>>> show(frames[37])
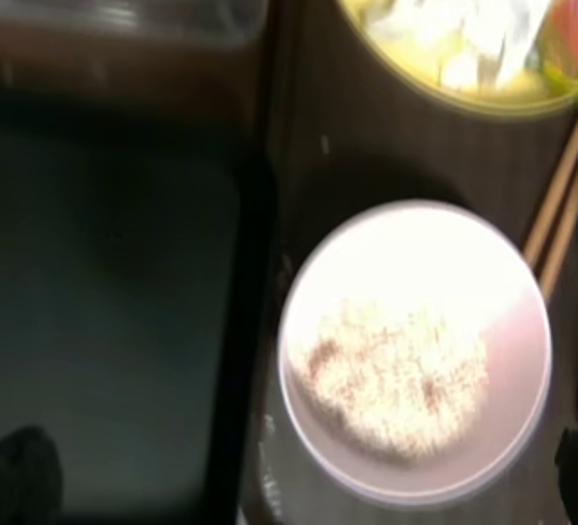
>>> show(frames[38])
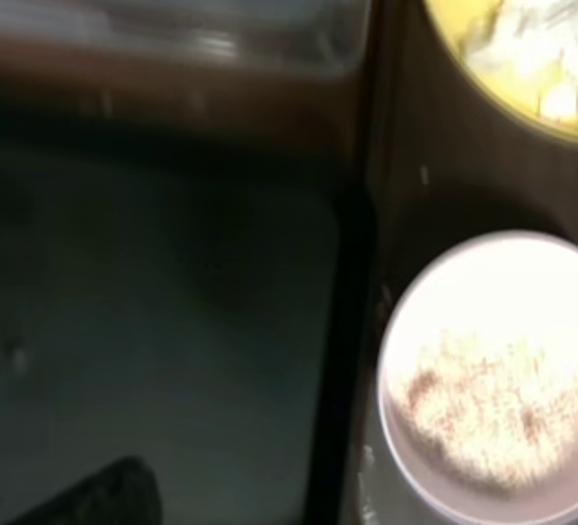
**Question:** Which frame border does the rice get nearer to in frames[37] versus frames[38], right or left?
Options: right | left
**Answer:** left

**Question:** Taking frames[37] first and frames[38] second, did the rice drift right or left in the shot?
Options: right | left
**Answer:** right

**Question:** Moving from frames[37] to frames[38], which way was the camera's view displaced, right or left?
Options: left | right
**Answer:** left

